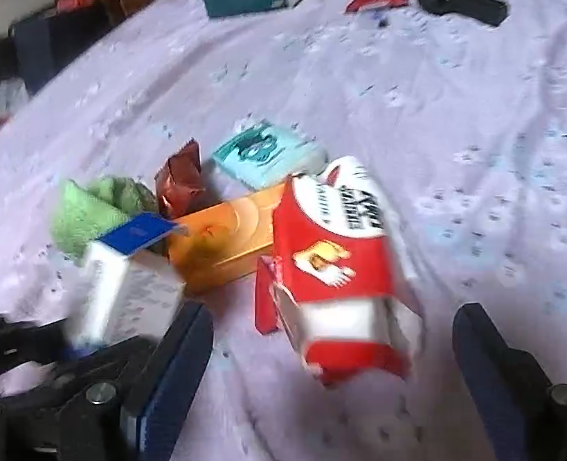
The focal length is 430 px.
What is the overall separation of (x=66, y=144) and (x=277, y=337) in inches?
14.95

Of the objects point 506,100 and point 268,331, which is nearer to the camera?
point 268,331

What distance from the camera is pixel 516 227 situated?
0.224 metres

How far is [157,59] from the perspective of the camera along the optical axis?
21.93 inches

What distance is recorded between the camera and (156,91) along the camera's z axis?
463mm

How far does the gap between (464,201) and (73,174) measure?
36.4 cm

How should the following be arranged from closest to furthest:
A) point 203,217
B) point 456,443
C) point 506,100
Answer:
point 456,443, point 203,217, point 506,100

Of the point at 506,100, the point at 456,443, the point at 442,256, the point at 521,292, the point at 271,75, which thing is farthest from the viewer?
the point at 271,75

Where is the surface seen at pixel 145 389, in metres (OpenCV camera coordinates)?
(-0.030, 0.034, 0.082)

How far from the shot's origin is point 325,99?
1.207ft

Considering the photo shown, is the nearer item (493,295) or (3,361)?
(3,361)

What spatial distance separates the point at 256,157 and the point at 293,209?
12.1cm

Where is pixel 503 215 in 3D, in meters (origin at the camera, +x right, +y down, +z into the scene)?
(0.131, -0.007, 0.231)

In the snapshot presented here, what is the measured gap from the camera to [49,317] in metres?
0.277

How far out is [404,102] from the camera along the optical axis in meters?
0.337

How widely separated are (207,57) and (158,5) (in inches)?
16.94

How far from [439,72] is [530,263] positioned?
0.225 m

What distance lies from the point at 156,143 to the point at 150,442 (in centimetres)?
35.4

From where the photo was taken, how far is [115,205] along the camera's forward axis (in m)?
0.250

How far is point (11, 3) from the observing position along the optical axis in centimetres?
127.3

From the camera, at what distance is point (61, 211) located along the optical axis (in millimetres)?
223

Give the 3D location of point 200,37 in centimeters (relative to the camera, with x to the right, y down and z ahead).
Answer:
(-12.7, -27.8, 57.0)

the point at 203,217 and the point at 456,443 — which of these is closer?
the point at 456,443
